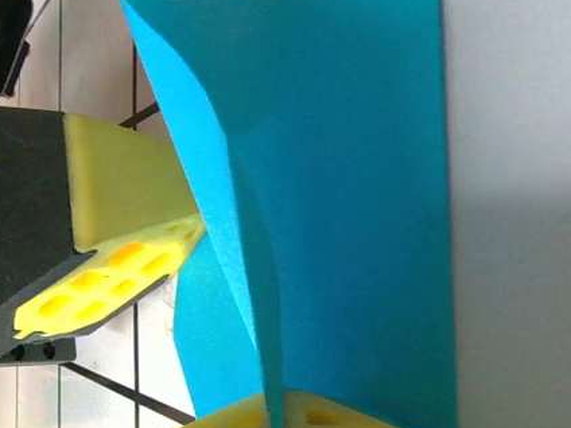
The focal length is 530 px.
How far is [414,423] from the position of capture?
89 millimetres

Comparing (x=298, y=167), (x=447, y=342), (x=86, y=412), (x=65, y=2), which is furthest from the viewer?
(x=65, y=2)

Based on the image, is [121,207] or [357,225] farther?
[121,207]

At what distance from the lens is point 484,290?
0.08 metres

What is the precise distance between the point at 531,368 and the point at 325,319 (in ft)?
0.12

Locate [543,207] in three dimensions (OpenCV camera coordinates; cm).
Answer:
(3.7, -0.1, 7.7)

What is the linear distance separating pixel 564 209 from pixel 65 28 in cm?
26.7

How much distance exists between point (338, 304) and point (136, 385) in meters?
0.12

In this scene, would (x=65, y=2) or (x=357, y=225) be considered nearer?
(x=357, y=225)

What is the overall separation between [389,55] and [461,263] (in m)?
0.04

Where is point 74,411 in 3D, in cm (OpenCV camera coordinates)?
(-9.8, 9.2, 24.2)

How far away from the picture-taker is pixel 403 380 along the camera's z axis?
0.09 metres

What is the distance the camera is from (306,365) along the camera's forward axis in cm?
10.3

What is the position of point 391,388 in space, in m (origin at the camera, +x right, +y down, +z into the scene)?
(0.018, 0.030, 0.092)

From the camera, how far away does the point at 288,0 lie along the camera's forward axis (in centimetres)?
11.2

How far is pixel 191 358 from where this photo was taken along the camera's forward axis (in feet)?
0.48

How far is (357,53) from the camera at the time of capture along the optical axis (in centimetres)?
10.0

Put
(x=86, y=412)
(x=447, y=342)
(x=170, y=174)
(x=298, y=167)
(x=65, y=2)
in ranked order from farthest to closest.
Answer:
(x=65, y=2), (x=86, y=412), (x=170, y=174), (x=298, y=167), (x=447, y=342)

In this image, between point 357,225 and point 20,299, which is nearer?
point 357,225

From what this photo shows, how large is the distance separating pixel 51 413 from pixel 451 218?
260 millimetres

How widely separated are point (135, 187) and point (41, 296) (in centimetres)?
3.4

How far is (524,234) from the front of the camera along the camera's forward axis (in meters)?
0.08

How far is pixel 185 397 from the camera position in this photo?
158mm
